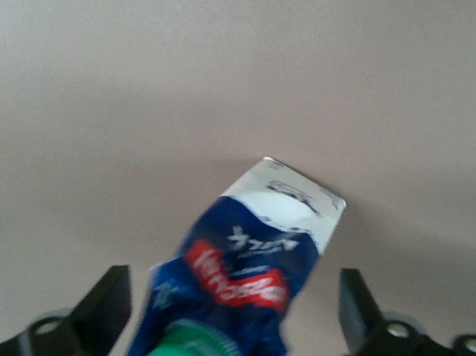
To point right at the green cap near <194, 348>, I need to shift 1.2 cm left and 0.4 cm down.
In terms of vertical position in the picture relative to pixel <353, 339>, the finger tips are further up.
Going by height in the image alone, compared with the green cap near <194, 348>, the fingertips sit higher.
